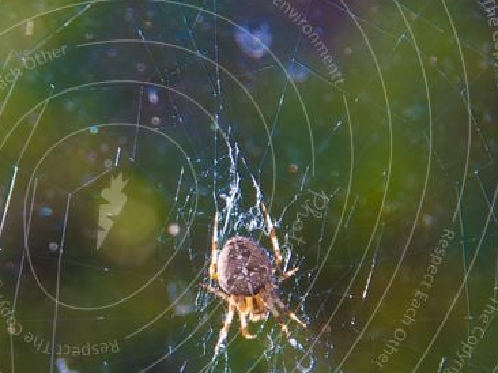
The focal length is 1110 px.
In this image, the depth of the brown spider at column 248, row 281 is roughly 21.5 centimetres.
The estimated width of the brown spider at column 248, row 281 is 1.8 centimetres.
